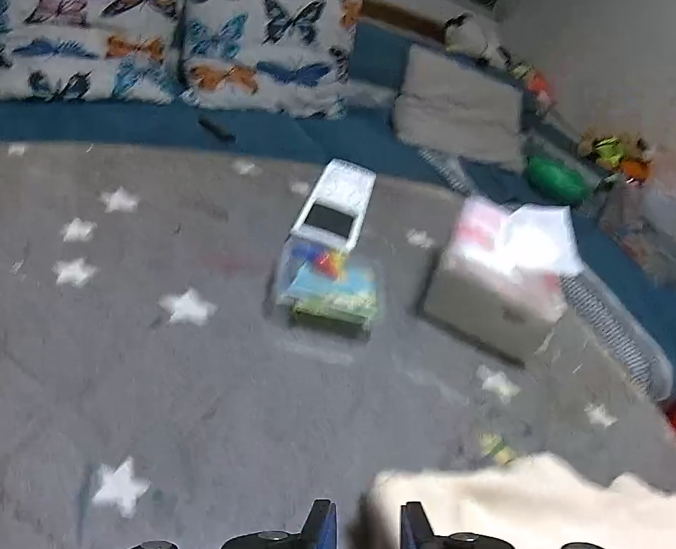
- Tell me the distance between the camera and the surface at (x=588, y=438). Answer in metres.
- about 0.311 metres
- Tell me the distance between the camera and the grey star-print table located at (x=193, y=395). Answer in metres.
- about 0.237 metres
- Tell me the distance between the camera and the surface at (x=231, y=59). Answer in metres.
- about 1.671 metres
- Tell me the distance between the camera and the surface at (x=590, y=102). Answer in metres.
- about 2.279 metres
- Tell me the distance between the camera and the surface at (x=436, y=466). Answer in metres.
- about 0.249 metres
- Tell me the distance between the camera and the surface at (x=219, y=433). Answer in metres.
- about 0.224 metres
- Tell me how far into the scene the surface at (x=300, y=197) sits, measured from the camera. Answer in metres.
- about 0.448 metres
